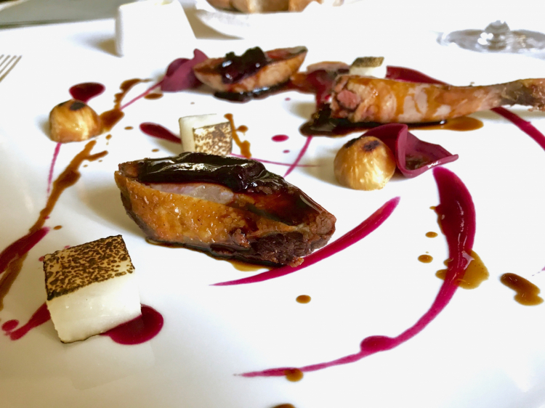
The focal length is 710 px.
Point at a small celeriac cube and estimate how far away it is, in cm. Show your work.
Pixel: (91, 288)
Edge pixels: (61, 340), (120, 236)
Span in pixels = sqrt((120 - 61)**2 + (340 - 236)**2) = 120 px
True span ~ 3.4 cm
Depth = focal length * true span / span in pixels = 710 * 3.4 / 120 = 20.1 cm
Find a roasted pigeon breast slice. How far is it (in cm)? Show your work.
Pixel: (224, 207)
Edge pixels: (117, 183), (330, 233)
Span in pixels = sqrt((330 - 117)**2 + (233 - 183)**2) = 219 px
True span ~ 7.0 cm
Depth = focal length * true span / span in pixels = 710 * 7.0 / 219 = 22.7 cm
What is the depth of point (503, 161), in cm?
27.2
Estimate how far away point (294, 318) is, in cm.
20.7
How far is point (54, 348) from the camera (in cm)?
19.9
